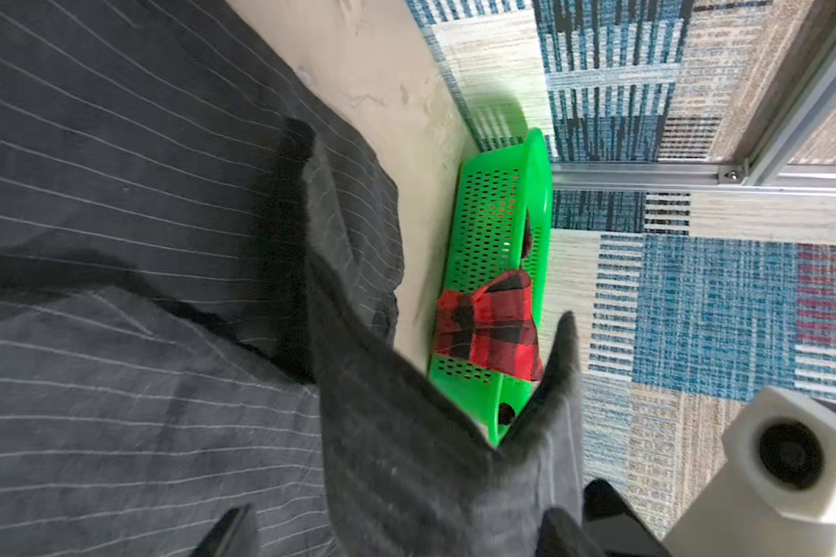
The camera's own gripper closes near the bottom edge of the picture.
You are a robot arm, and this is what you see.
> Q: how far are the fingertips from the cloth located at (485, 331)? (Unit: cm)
42.9 cm
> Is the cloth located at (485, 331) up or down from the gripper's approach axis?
down
